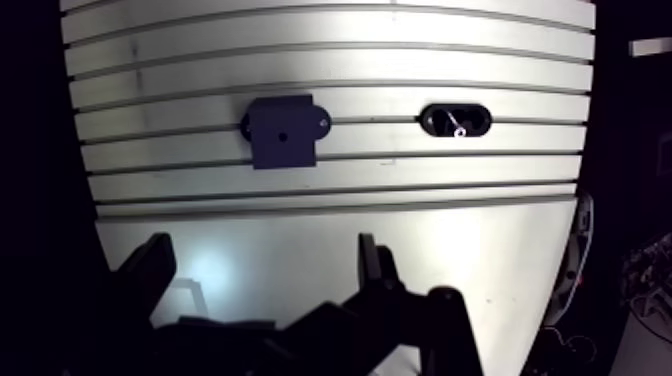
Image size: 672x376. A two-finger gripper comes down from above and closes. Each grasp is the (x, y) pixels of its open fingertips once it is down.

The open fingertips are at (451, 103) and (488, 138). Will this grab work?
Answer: No

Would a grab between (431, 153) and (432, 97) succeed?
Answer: No

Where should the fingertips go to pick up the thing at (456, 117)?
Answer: [[469, 147], [470, 93]]

